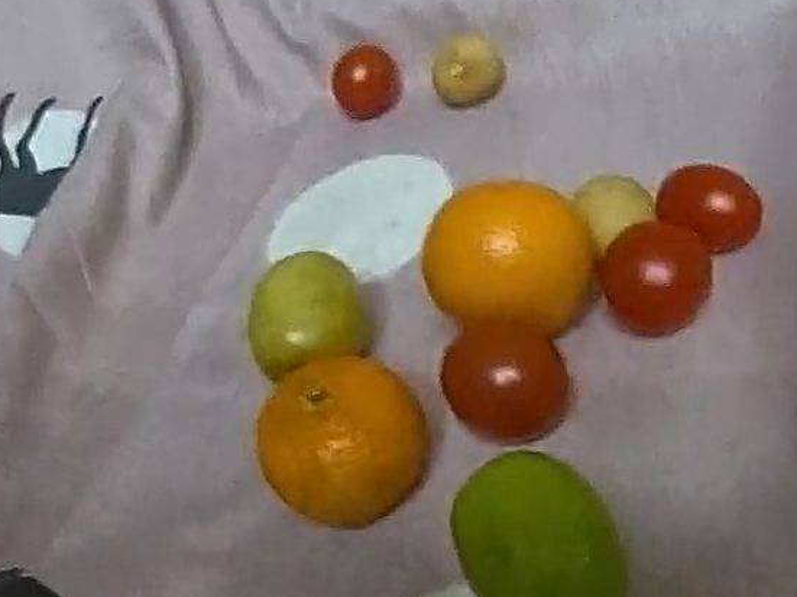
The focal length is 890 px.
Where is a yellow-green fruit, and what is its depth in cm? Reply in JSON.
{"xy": [308, 312], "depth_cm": 23.6}
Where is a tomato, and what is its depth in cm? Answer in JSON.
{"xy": [501, 372], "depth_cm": 20.9}
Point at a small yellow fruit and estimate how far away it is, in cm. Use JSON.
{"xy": [469, 71], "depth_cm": 31.7}
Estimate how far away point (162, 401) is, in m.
0.27
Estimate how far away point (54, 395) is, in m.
0.28
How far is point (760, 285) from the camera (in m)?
0.23
